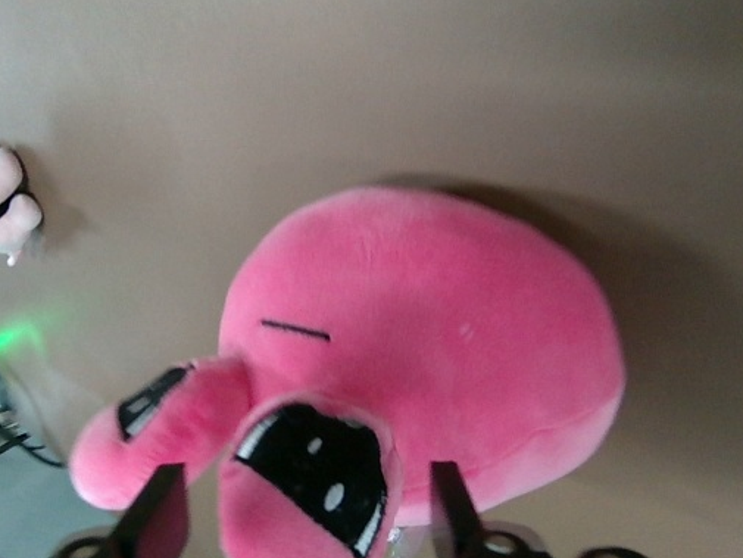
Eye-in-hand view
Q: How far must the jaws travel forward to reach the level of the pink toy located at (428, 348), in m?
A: 0.044
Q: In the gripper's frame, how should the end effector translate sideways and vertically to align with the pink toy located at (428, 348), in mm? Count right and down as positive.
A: [+41, -29]
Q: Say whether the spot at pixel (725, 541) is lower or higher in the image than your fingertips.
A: lower
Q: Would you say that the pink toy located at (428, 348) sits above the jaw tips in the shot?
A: yes
